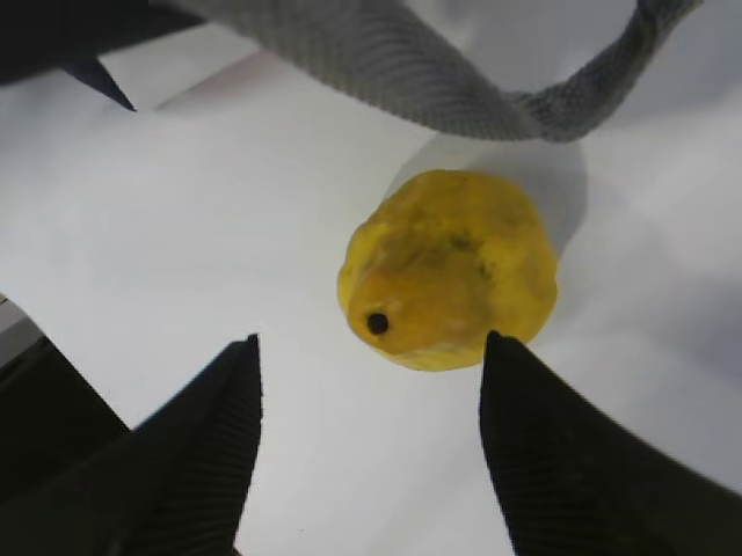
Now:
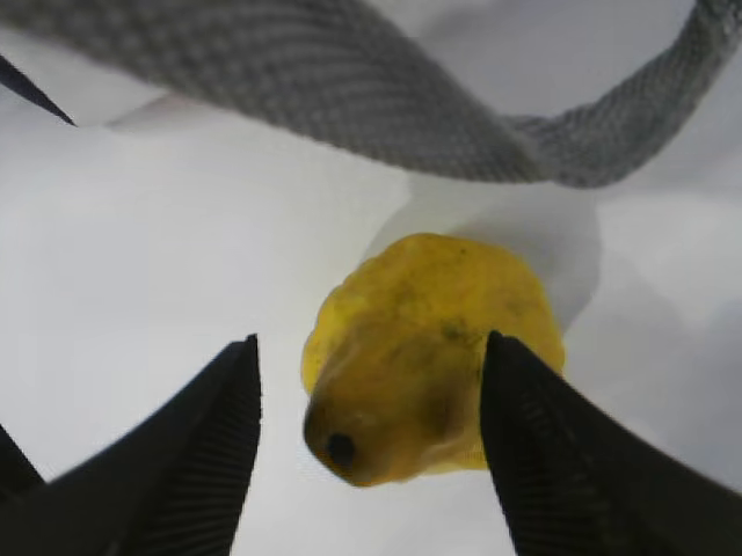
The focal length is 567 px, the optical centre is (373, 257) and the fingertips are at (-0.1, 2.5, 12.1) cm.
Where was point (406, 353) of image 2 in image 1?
[422, 256]
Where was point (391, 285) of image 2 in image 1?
[407, 211]
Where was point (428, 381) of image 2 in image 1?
[442, 275]
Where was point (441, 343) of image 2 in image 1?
[450, 248]
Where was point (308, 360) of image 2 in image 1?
[343, 283]
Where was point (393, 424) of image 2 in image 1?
[417, 303]
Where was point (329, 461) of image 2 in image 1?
[368, 335]
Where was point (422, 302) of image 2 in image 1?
[433, 220]
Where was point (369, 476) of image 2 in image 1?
[402, 342]
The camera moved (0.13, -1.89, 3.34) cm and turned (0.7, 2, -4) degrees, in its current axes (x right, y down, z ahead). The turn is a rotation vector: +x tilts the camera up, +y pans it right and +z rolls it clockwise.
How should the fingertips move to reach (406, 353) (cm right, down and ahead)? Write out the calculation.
Same point in image 1: (422, 256)
Lens distortion: small
Without the rotation = (422, 256) rotated by (-0.7, -2, 4) degrees = (402, 266)
Parallax in y = 266 − 353 = -87 px
Pixels from centre = 266 − 257 = 9 px
Depth = (focal length × move down − pixels from centre × move ahead) ÷ parallax = (567 × (-1.89) − 9 × 3.34) ÷ (-87) = (-1071.63 − 30.06) ÷ (-87) = -1101.69 ÷ (-87) = 12.7 cm
Right of the camera = (x − centre x) × depth ÷ focal length = (406 − 373) × 12.7 ÷ 567 = 0.7 cm
Down from the camera = (y − centre y) × depth ÷ focal length = (353 − 257) × 12.7 ÷ 567 = 2.2 cm
Offset = (right, down, depth) − fingertips = (0.7, 2.2, 12.7) − (-0.1, 2.5, 12.1) = (0.8, -0.3, 0.6) cm
If I closed now, would that point be between the fingertips? maybe
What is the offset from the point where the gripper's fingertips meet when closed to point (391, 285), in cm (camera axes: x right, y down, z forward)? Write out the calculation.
Same point in image 1: (407, 211)
Lens distortion: small
Without the rotation = (407, 211) rotated by (-0.7, -2, 4) degrees = (390, 220)
Parallax in y = 220 − 285 = -65 px
Pixels from centre = 220 − 257 = -37 px
Depth = (focal length × move down − pixels from centre × move ahead) ÷ parallax = (567 × (-1.89) − (-37) × 3.34) ÷ (-65) = (-1071.63 − (-123.58)) ÷ (-65) = -948.05 ÷ (-65) = 14.6 cm
Right of the camera = (x − centre x) × depth ÷ focal length = (391 − 373) × 14.6 ÷ 567 = 0.5 cm
Down from the camera = (y − centre y) × depth ÷ focal length = (285 − 257) × 14.6 ÷ 567 = 0.7 cm
Offset = (right, down, depth) − fingertips = (0.5, 0.7, 14.6) − (-0.1, 2.5, 12.1) = (0.6, -1.8, 2.5) cm
If I closed now, would that point be between the fingertips? no
